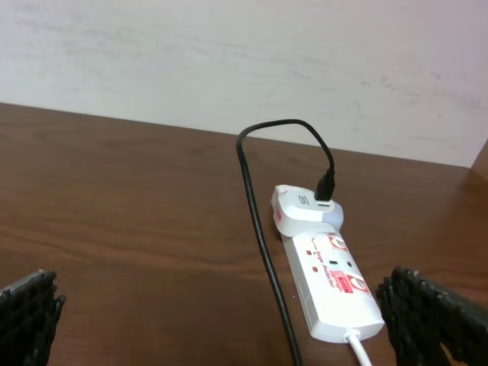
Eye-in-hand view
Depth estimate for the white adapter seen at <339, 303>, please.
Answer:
27.9 centimeters.
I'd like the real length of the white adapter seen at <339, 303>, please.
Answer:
15.8 centimeters.
